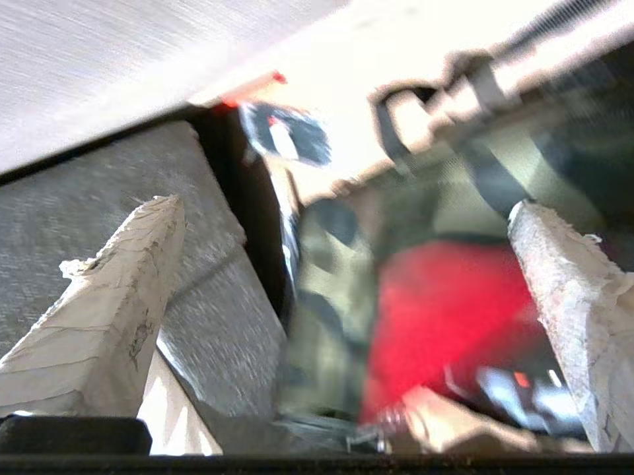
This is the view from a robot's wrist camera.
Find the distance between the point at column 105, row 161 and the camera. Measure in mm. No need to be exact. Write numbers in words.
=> Six hundred nine millimetres.
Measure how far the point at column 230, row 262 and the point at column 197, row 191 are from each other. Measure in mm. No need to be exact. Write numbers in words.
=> One hundred forty-three millimetres.
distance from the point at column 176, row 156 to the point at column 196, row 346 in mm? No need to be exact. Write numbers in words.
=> Three hundred twenty-one millimetres.
